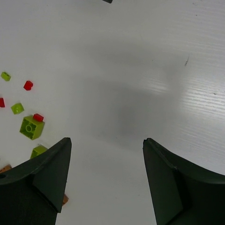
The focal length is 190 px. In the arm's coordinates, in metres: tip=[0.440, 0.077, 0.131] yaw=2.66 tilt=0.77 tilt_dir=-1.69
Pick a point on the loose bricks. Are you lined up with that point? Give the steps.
Loose bricks: at (32, 126)
Where the gripper would land if it went straight down: (138, 115)
Gap right in the picture ≈ -0.186 m
Gap up in the picture ≈ -0.025 m
Picture right, in the arm's axes = (cos(yaw), sin(yaw)) = (cos(2.66), sin(2.66)) = (-0.886, 0.463)
Picture up, in the arm's axes = (-sin(yaw), cos(yaw)) = (-0.463, -0.886)
Move = gap right × picture right + gap up × picture up = -0.186 × (-0.886, 0.463) + (-0.025) × (-0.463, -0.886) = (0.176, -0.064) m
New position = tip + move = (0.440, 0.077) + (0.176, -0.064) = (0.616, 0.013) m
Distance to move = √(0.176² + (-0.064)²) = 0.187 m
Lined up (within 0.02 m)? 0.187 ≥ 0.02, so no
